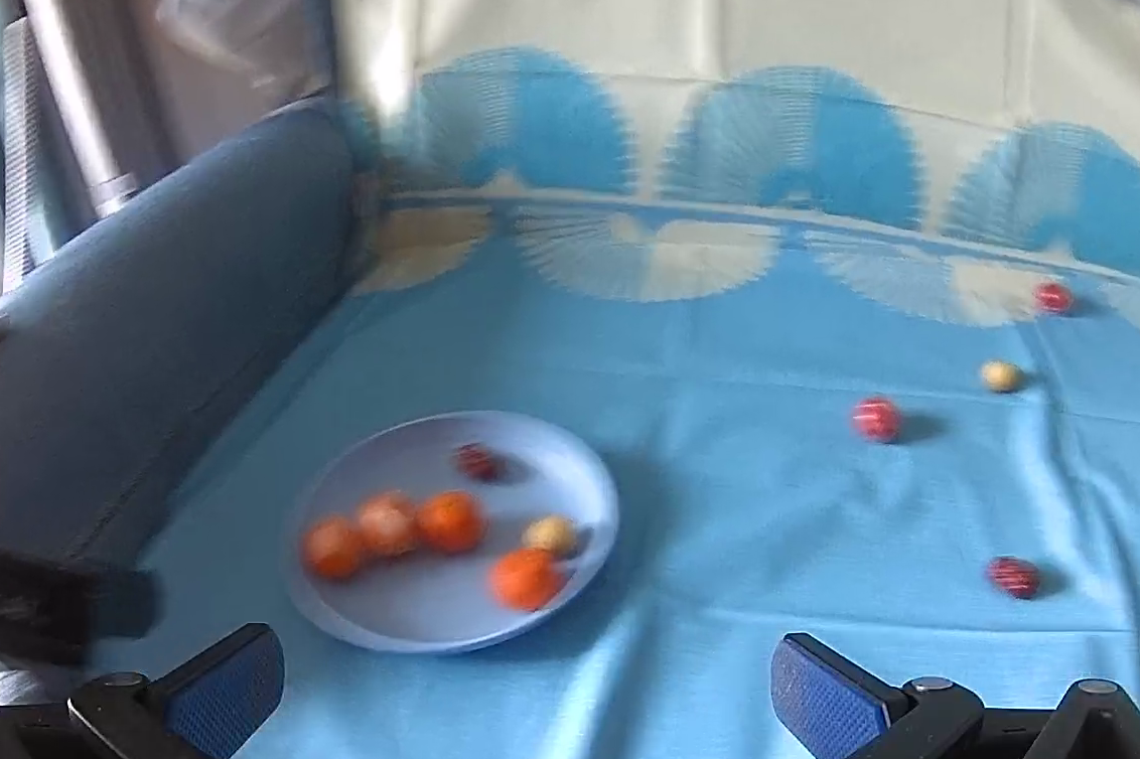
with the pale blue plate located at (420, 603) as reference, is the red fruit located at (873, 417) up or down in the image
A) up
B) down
A
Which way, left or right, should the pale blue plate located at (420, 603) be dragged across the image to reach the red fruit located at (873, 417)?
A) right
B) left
A
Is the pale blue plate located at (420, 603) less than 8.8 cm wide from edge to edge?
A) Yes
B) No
B
